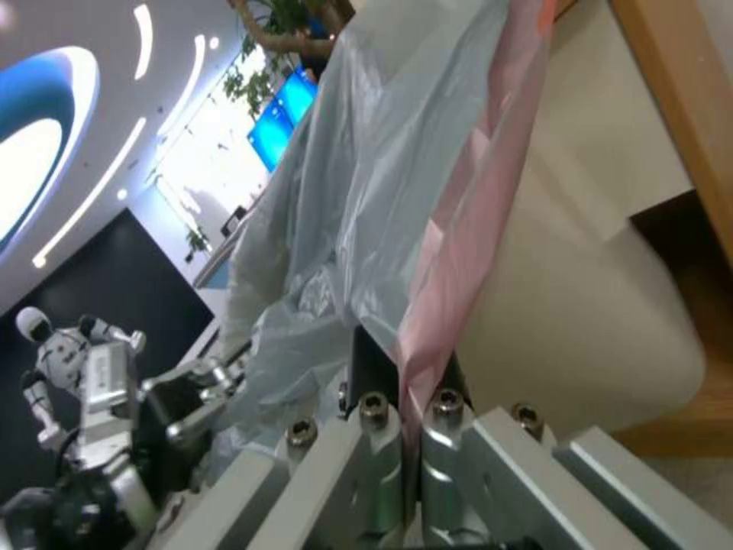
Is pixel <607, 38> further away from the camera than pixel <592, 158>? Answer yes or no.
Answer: no
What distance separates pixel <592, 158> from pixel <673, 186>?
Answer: ~6.7 cm
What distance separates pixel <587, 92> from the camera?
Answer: ~31.1 cm
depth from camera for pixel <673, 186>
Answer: ~32.2 cm
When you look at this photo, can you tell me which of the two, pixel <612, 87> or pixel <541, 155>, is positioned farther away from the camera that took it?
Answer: pixel <541, 155>
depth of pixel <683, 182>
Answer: ~31.6 cm
